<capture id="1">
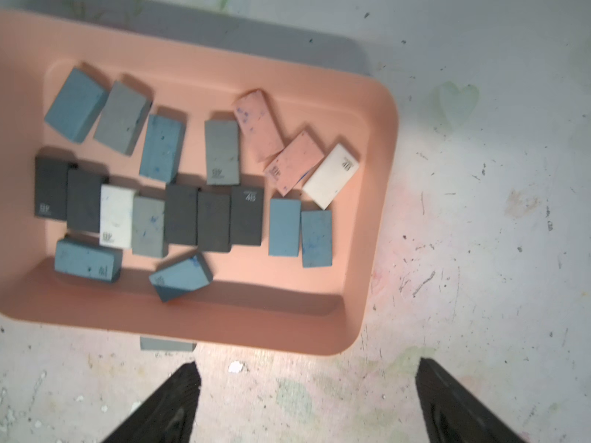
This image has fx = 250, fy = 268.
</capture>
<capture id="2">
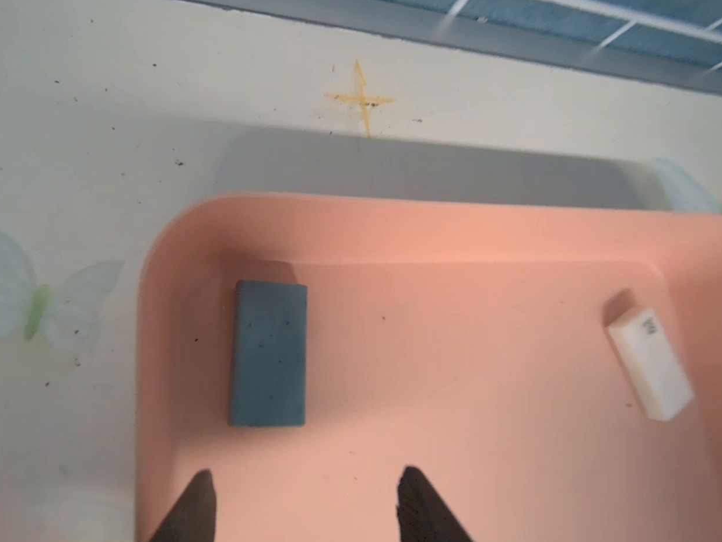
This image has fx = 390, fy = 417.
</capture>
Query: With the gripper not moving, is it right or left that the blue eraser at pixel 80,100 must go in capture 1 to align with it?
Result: Right.
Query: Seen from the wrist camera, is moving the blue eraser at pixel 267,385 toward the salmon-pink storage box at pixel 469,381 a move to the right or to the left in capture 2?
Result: Right.
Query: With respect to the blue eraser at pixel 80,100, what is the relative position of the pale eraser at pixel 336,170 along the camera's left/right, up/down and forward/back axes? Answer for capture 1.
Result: Right by 193 mm / down by 45 mm / forward by 15 mm.
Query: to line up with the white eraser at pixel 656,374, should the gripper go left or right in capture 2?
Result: Right.
